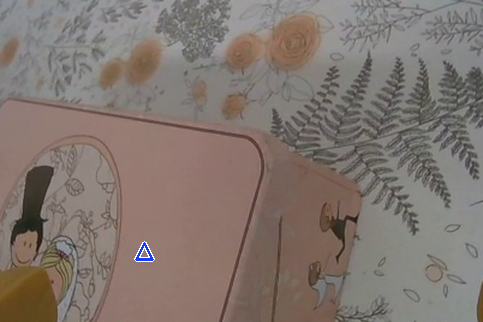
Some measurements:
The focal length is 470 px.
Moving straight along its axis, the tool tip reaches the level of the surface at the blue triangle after 3.4 inches.
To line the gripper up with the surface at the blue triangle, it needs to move 2.0 inches left.
